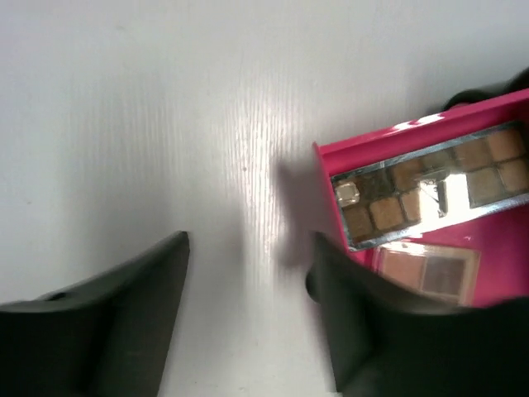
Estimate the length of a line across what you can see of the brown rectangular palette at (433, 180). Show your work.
Physical size ≈ 5.1 cm
Endpoints: (424, 148), (447, 225)
Size in pixels = √((447 - 424)² + (225 - 148)²) = 80 px
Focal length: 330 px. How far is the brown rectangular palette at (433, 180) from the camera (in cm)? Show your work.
Distance from the camera = focal length × physical size / size in pixels = 330 × 5.1 / 80 = 21.0 cm
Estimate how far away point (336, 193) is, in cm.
21.3
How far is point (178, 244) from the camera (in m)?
0.128
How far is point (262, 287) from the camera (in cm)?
26.4
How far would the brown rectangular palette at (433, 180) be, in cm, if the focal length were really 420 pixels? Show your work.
Distance from the camera = focal length × physical size / size in pixels = 420 × 5.1 / 80 = 26.8 cm
